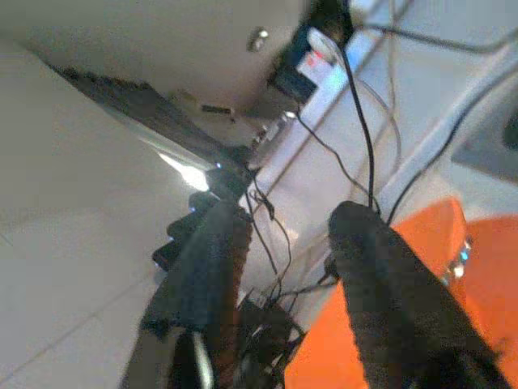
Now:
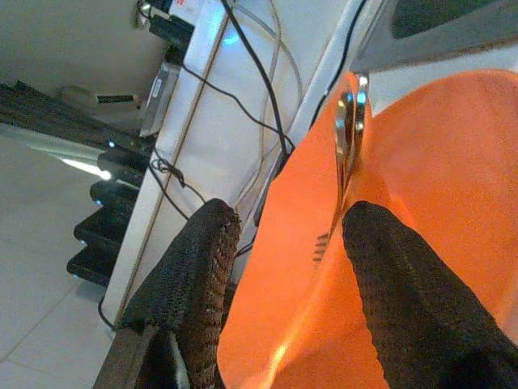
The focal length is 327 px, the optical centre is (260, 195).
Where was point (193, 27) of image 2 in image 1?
[315, 86]
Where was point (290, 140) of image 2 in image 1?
[377, 202]
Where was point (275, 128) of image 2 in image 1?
[366, 189]
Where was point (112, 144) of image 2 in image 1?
[218, 165]
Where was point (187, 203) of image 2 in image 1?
[269, 234]
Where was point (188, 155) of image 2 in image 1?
[282, 191]
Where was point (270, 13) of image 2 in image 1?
[388, 90]
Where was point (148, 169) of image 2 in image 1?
[244, 195]
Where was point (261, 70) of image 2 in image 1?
[366, 135]
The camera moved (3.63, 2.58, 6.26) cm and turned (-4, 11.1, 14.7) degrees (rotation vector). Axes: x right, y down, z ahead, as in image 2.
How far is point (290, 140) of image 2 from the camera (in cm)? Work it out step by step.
In image 1: (377, 202)
Lens distortion: small
Without the rotation = (377, 202) rotated by (4, -11.1, -14.7) degrees = (306, 159)
Shift in y = 159 - 140 = 19 px
Pixels from centre = 159 - 195 = -36 px
Depth = (focal length × move down - pixels from centre × move ahead) / shift = (327 × 2.58 - (-36) × 6.26) / 19 = (843.66 - (-225.36)) / 19 = 1069.02 / 19 = 56.3 cm
